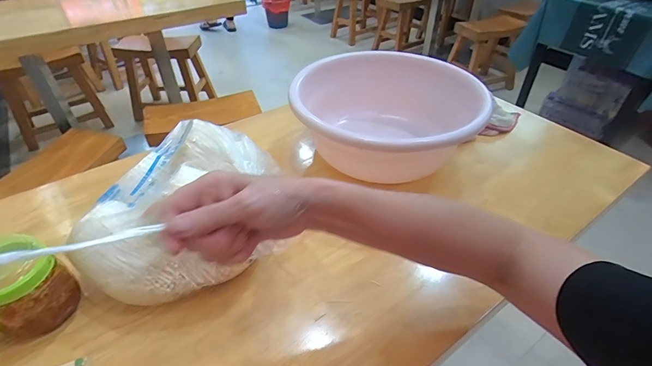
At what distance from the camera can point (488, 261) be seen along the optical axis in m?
0.329

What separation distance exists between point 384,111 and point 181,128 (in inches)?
15.91

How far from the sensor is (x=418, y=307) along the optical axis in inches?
17.44

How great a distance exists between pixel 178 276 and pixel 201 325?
0.067 meters

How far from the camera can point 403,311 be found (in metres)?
0.438

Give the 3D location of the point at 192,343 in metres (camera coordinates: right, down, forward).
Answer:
(-0.154, 0.185, 0.403)

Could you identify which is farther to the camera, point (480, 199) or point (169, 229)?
point (480, 199)

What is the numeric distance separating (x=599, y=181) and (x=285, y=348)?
0.597 metres

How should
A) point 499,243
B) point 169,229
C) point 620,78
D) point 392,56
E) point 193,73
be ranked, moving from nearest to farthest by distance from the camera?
point 169,229
point 499,243
point 392,56
point 620,78
point 193,73

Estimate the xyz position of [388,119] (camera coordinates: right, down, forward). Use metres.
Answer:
(0.132, -0.135, 0.741)

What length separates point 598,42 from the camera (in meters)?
1.311

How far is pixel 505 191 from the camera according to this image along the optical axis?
1.982 ft

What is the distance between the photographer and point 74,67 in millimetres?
1886

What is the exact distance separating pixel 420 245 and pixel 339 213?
8.5 cm

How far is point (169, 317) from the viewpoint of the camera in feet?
1.403

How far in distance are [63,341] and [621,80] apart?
1907mm

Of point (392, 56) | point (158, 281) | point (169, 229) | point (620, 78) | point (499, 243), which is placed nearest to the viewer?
point (169, 229)

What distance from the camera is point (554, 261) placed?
31.4 centimetres

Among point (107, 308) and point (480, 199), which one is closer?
point (107, 308)

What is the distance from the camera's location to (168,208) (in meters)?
0.271

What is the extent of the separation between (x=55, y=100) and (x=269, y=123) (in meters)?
1.352

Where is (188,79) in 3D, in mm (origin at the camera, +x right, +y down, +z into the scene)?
(-822, -620, 2094)

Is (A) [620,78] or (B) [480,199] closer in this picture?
(B) [480,199]
